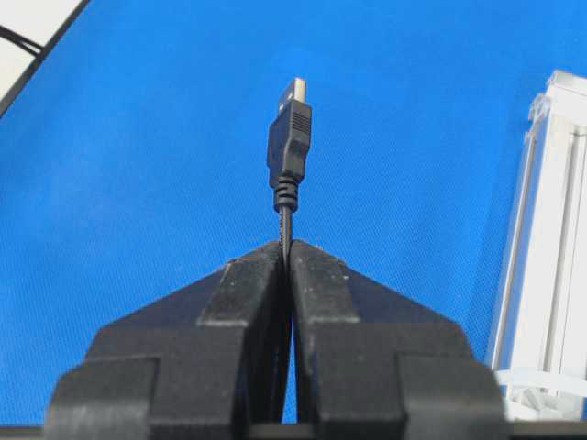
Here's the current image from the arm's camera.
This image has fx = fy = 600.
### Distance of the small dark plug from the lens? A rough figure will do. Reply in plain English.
The estimated depth of the small dark plug from the camera is 150 mm.

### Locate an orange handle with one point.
The camera can't see the orange handle from here.

